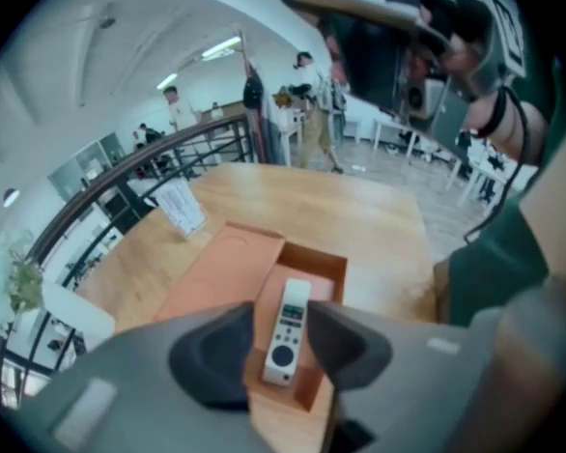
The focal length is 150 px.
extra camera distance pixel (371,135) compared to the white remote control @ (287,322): 278 centimeters.
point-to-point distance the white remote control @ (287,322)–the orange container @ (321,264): 12 centimeters.
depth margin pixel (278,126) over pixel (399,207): 66 centimeters.
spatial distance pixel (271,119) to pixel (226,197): 92 centimeters.
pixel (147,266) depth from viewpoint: 32 centimeters.
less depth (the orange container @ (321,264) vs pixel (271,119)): The orange container @ (321,264).
